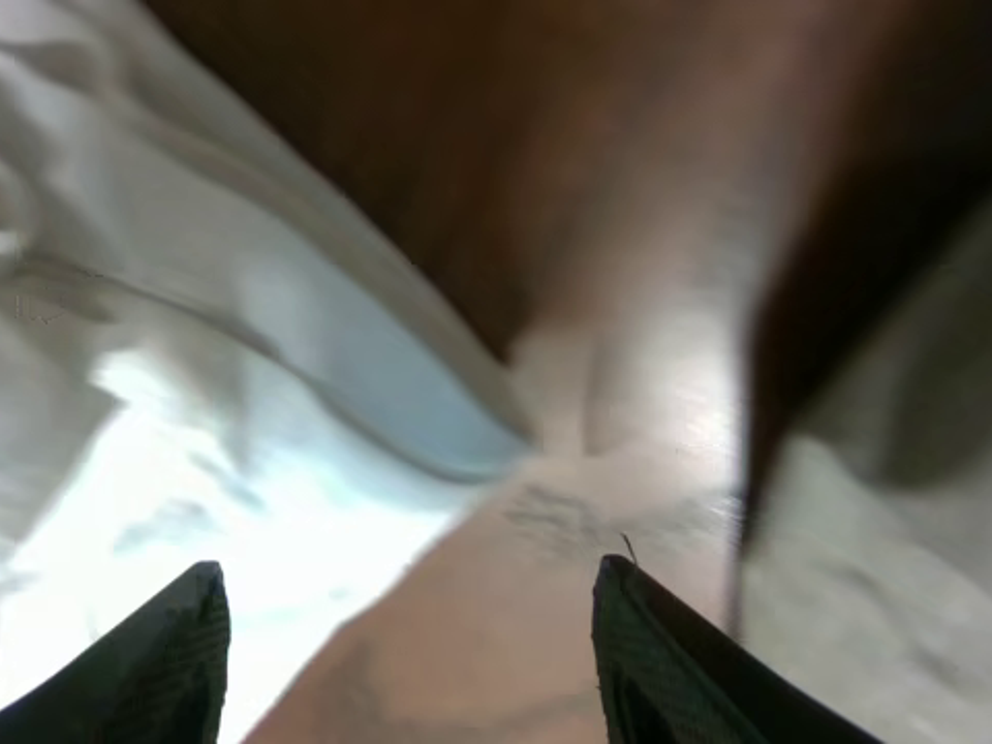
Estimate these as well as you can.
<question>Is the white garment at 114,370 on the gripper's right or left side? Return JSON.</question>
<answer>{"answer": "left"}</answer>
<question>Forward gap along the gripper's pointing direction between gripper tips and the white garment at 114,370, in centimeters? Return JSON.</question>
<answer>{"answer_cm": 2.6}</answer>
